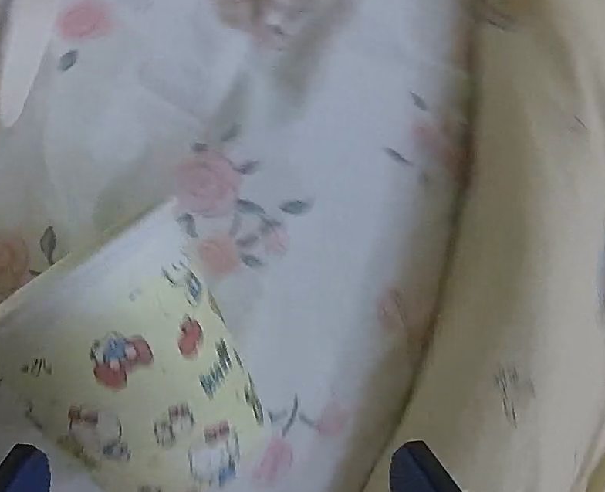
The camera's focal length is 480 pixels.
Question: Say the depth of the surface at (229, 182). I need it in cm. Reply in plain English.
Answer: The camera is separated from the surface at (229, 182) by 16.7 cm.

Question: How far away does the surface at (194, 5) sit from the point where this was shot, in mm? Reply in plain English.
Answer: In camera coordinates, the surface at (194, 5) has a depth of 178 mm.

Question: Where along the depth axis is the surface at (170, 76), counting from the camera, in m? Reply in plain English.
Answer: Relative to the camera, the surface at (170, 76) sits at a depth of 0.169 m.

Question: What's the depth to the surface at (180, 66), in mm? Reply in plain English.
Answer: In this image, the depth of the surface at (180, 66) is roughly 171 mm.

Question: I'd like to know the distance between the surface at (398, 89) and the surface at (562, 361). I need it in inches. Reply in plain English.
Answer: The surface at (398, 89) and the surface at (562, 361) sit about 5.4 in from each other.

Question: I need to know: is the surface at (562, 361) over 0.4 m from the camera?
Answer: Nope

